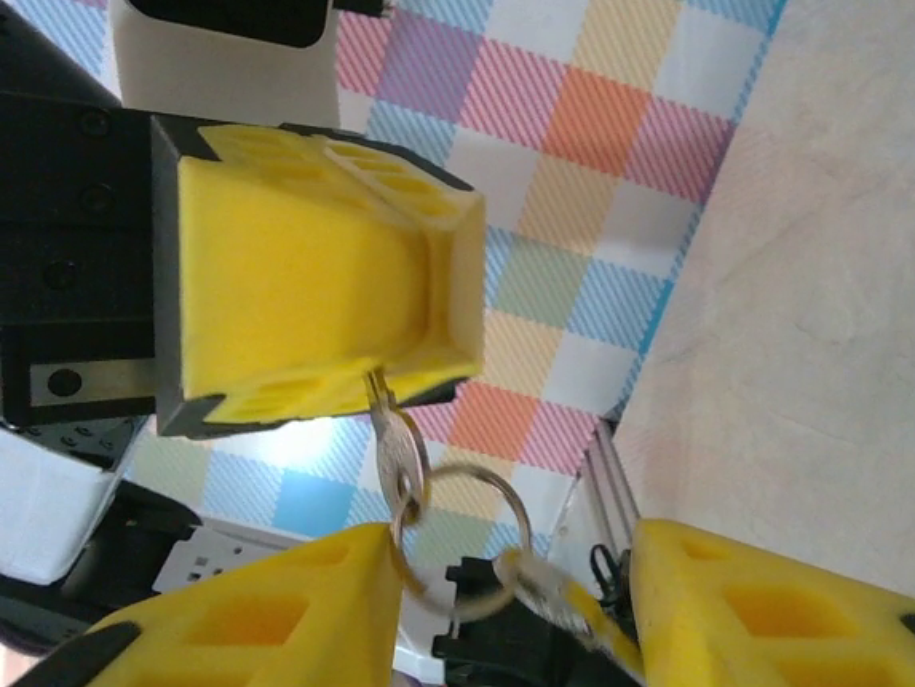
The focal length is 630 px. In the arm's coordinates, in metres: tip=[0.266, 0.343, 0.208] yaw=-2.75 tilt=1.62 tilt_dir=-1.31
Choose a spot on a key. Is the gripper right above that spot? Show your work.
Key: pixel (403, 460)
Where the gripper would land: (513, 552)
Error right in the image ≈ 0.009 m (measured parallel to the ground, though from here the point appears left of the landing spot)
Error up in the image ≈ 0.001 m
Image right, in the arm's axes = (cos(yaw), sin(yaw)) = (cos(-2.75), sin(-2.75)) = (-0.924, -0.382)
Image up, in the arm's axes = (-sin(yaw), cos(yaw)) = (0.382, -0.924)
Move = error right × image right + error up × image up = 0.009 × (-0.924, -0.382) + 0.001 × (0.382, -0.924) = (-0.008, -0.004) m
Target = tip + move = (0.266, 0.343) + (-0.008, -0.004) = (0.258, 0.339) m
Length of the move = √((-0.008)² + (-0.004)²) = 0.009 m
Lined up (within 0.02 m)? 0.009 < 0.02, so yes
